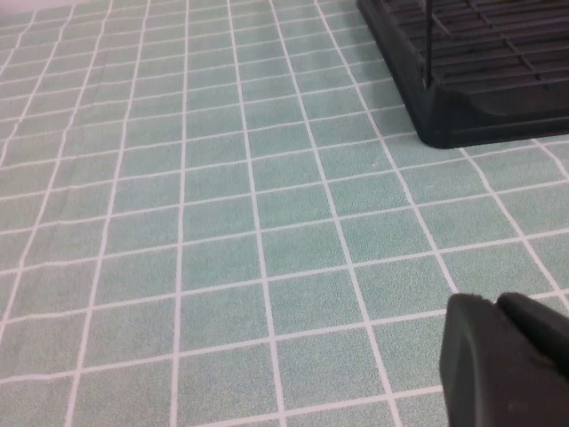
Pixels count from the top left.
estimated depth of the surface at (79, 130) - 0.48m
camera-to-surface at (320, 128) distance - 0.43m
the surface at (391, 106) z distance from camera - 0.44m
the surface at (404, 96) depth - 0.43m
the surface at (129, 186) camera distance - 0.40m
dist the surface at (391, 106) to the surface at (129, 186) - 0.22m
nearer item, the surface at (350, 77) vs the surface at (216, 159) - the surface at (216, 159)
